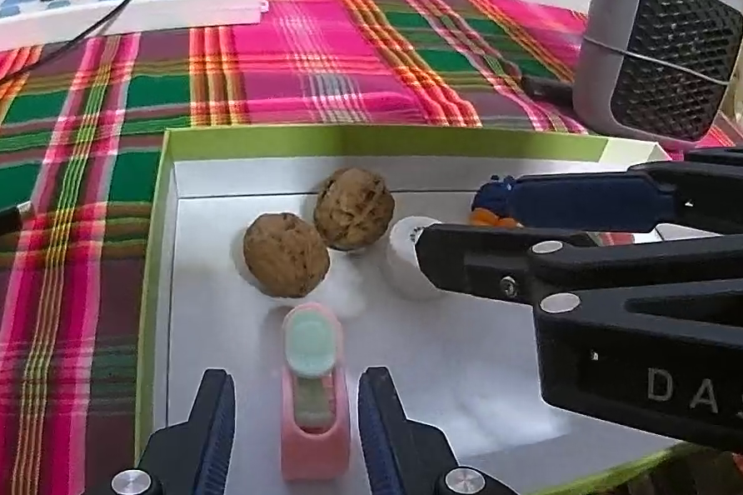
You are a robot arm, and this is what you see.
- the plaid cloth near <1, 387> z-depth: 14.6 cm
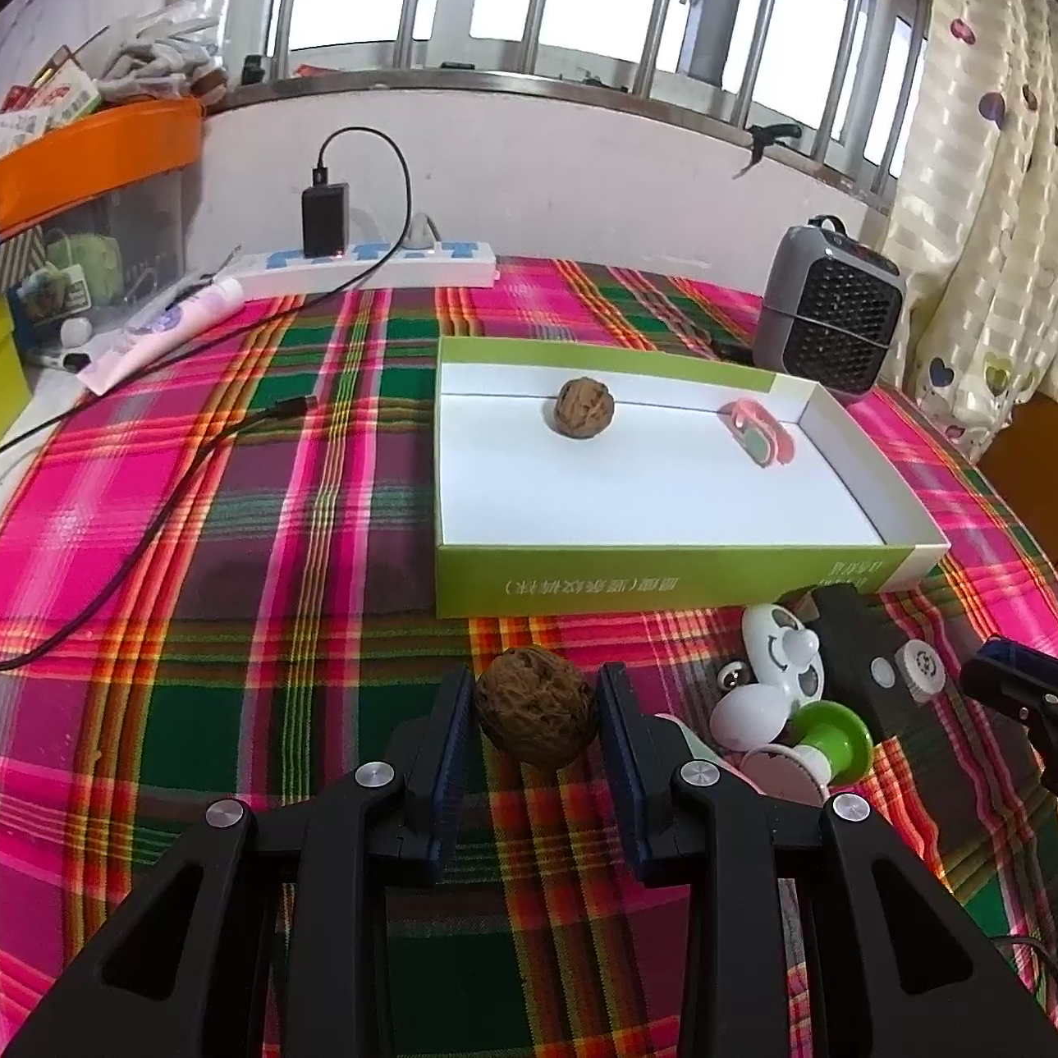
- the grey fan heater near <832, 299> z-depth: 28.3 cm
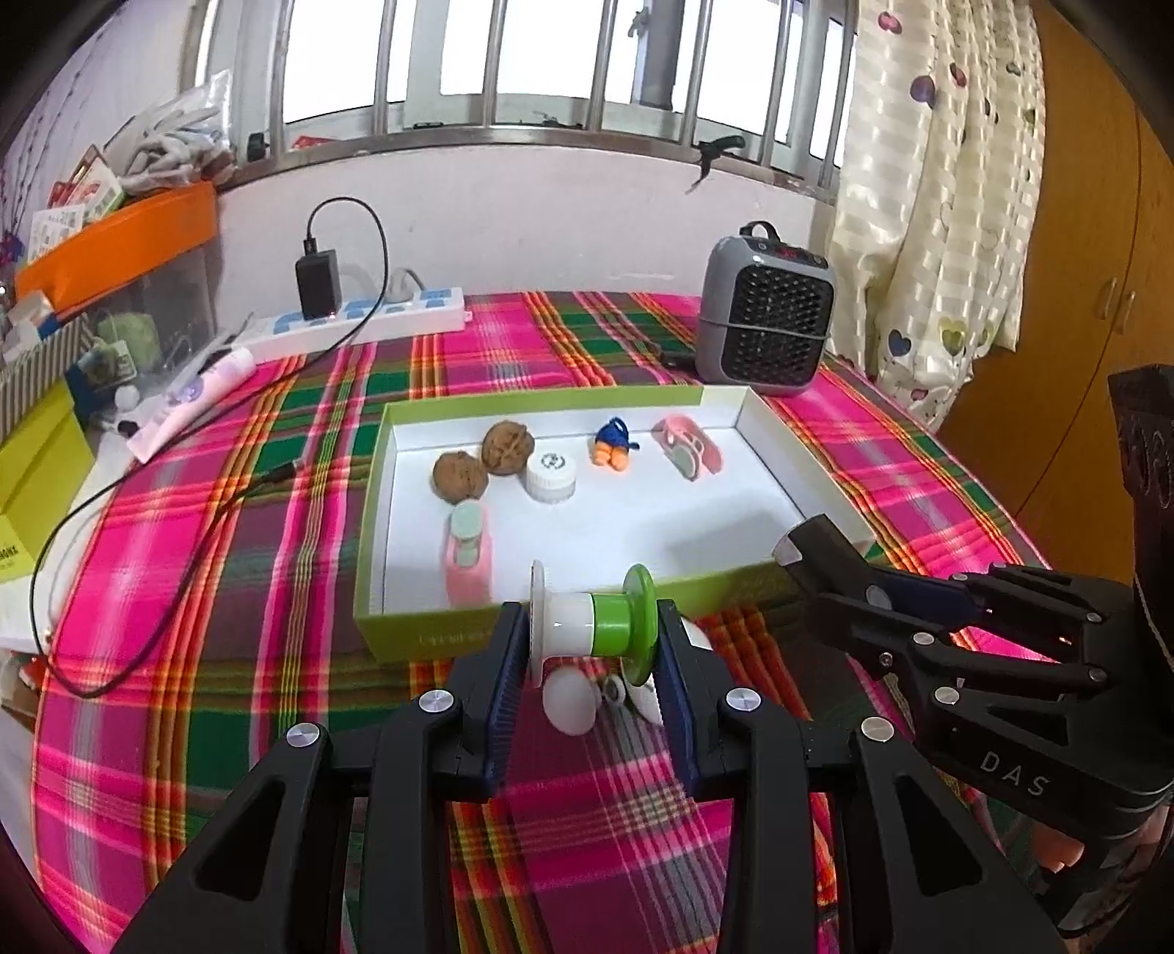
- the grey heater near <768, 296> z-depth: 30.1 cm
